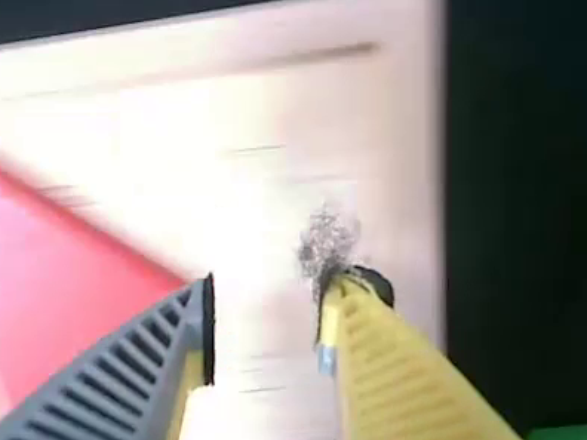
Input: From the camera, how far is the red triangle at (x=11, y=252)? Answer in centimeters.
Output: 13.9 cm
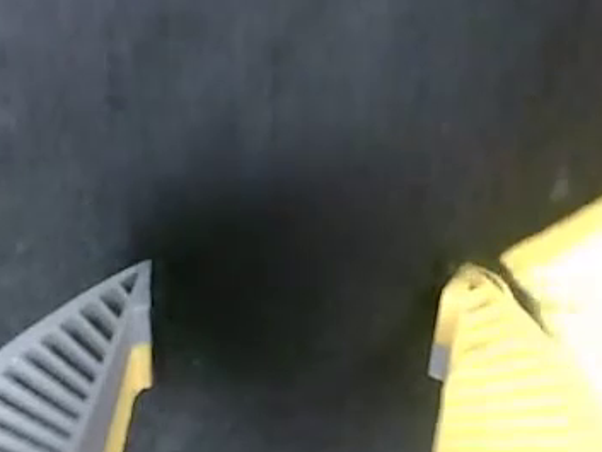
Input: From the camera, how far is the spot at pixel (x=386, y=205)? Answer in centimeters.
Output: 11.4 cm
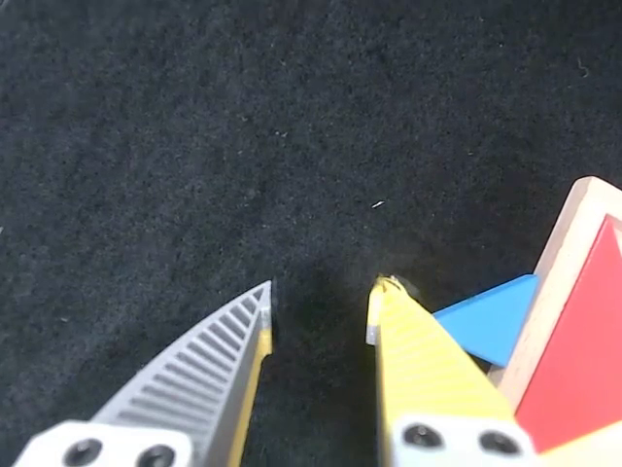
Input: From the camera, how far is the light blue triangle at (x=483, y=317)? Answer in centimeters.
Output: 14.9 cm
